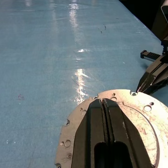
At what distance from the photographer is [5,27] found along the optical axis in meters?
0.34

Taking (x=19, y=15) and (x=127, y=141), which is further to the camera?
(x=19, y=15)

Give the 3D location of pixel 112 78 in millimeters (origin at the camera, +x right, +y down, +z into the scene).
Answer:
(44, -9, 217)

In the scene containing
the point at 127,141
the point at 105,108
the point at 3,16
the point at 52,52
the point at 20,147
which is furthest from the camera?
the point at 3,16

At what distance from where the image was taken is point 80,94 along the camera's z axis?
7.82 inches

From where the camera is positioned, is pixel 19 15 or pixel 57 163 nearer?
pixel 57 163

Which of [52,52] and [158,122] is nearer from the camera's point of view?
[158,122]

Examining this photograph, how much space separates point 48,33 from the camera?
0.32m

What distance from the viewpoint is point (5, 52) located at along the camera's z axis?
273mm

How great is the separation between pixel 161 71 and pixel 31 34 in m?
0.28

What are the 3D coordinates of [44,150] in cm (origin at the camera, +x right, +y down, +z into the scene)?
(-4.2, 7.1, 14.8)

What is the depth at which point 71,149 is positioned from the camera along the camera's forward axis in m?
0.09

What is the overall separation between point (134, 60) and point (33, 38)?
217 millimetres

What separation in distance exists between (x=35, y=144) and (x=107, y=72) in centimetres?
14.5

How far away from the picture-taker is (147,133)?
92mm

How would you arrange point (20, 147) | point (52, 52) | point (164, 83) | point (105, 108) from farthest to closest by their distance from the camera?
1. point (52, 52)
2. point (164, 83)
3. point (20, 147)
4. point (105, 108)

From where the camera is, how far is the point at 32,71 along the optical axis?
235 millimetres

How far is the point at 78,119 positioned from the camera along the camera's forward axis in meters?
0.11

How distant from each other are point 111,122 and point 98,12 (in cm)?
41.6

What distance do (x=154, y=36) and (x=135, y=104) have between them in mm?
286

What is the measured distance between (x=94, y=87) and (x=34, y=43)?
0.17 metres

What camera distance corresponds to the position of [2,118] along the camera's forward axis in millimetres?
176

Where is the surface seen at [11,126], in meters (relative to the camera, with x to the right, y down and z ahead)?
(-0.087, 0.051, 0.168)
